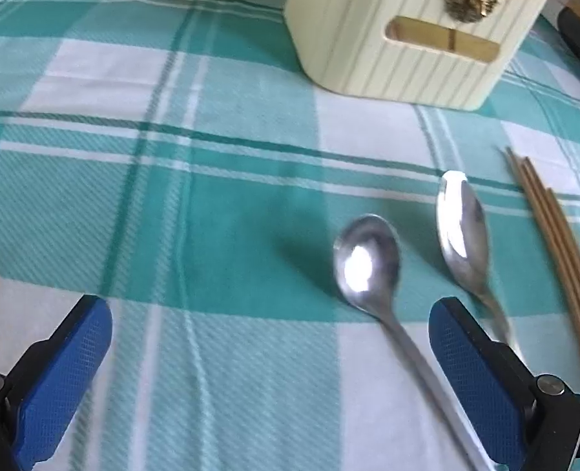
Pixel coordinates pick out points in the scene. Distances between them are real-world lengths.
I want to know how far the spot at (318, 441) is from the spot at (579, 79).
600 mm
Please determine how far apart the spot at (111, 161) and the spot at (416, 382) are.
176 mm
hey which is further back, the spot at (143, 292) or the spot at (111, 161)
The spot at (111, 161)
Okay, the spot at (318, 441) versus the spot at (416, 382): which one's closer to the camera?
The spot at (318, 441)
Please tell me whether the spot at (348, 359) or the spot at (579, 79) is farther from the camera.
The spot at (579, 79)
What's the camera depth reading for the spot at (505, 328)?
181 mm
